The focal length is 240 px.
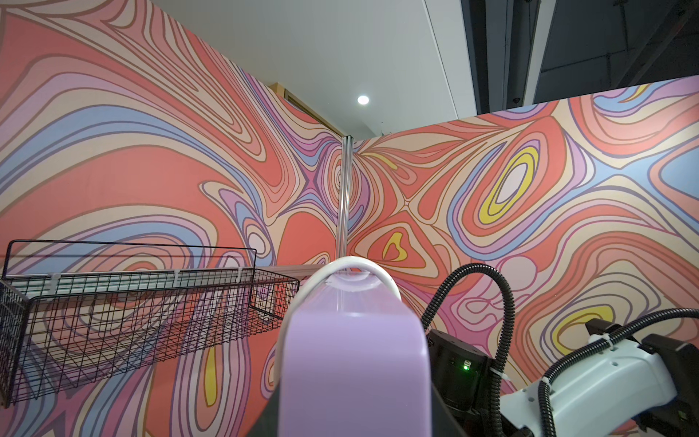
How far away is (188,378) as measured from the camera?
0.522 meters

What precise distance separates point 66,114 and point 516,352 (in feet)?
3.443

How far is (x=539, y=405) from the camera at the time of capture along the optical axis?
26.7 cm

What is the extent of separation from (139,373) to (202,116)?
503 mm

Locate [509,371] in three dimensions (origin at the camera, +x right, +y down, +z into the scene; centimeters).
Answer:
(42.8, 39.5, 65.6)

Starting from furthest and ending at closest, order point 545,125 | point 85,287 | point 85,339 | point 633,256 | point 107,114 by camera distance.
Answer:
point 545,125
point 633,256
point 107,114
point 85,339
point 85,287

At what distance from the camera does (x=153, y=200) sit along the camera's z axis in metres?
0.474

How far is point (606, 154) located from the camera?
62.1cm

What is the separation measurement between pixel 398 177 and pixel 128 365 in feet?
2.736

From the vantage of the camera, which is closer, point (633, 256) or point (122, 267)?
point (122, 267)

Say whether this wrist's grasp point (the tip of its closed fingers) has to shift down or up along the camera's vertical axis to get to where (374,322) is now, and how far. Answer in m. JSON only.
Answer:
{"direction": "up", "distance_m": 0.027}

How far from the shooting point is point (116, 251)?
0.425 meters

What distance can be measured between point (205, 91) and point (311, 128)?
373 mm

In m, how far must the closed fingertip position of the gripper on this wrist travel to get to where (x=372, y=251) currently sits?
0.833

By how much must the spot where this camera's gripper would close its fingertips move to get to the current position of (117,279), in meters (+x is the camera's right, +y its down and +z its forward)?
(-0.370, 0.044, 0.290)

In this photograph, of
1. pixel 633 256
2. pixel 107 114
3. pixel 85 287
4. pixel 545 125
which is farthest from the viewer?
pixel 545 125

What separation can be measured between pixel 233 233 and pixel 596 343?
69.1 cm

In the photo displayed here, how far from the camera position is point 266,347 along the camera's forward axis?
0.694 meters

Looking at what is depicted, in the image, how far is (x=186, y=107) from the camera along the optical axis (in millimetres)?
532

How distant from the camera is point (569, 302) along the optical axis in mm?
615

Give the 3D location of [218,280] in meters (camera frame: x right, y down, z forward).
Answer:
(-0.288, 0.133, 0.533)

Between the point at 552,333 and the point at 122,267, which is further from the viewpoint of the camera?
the point at 552,333

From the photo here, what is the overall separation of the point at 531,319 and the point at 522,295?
0.195 feet

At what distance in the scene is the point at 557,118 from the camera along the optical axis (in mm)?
682

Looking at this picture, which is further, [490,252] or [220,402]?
[490,252]

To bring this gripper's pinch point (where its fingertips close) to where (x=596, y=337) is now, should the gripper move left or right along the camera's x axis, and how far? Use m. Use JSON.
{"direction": "right", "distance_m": 0.326}

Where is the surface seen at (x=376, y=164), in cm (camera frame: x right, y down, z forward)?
(10.0, -18.8, 96.4)
